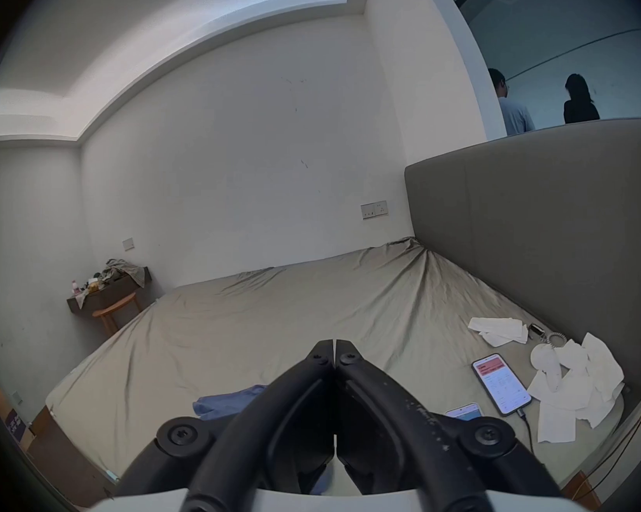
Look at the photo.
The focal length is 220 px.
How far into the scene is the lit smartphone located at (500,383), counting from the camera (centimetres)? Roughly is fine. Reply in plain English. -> Relative to the camera, the lit smartphone located at (500,383) sits at a depth of 30 cm.
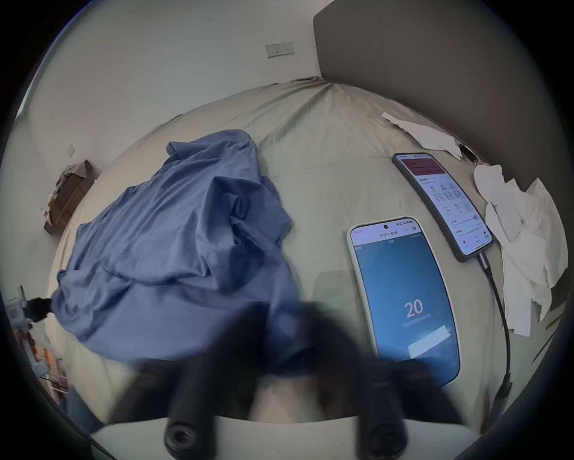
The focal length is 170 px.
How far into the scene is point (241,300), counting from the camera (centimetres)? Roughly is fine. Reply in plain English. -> Relative to the camera, point (241,300) sits at a depth of 11 cm.
